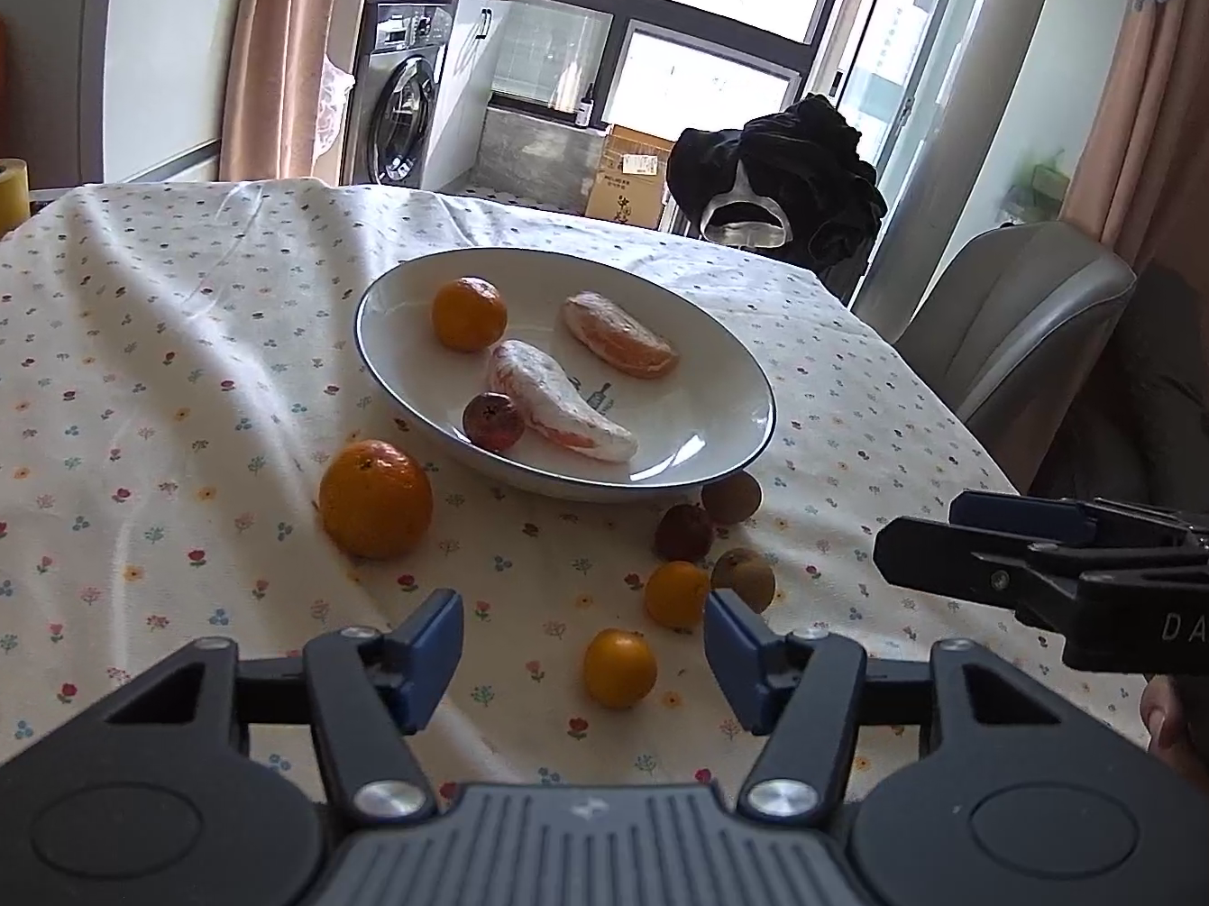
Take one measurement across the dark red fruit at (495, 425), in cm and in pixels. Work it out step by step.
Real size ≈ 2.7 cm
Opposite edges: (471, 401), (515, 445)
Size in pixels = √((515 - 471)² + (445 - 401)²) = 62 px
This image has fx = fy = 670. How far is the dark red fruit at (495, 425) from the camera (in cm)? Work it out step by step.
Distance from the camera = focal length × real size / size in pixels = 670 × 2.7 / 62 = 29.2 cm
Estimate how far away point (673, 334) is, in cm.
39.2
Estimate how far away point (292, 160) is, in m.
1.205
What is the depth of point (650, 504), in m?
0.304
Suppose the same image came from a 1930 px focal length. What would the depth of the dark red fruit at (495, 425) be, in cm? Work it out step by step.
Distance from the camera = focal length × real size / size in pixels = 1930 × 2.7 / 62 = 84.0 cm
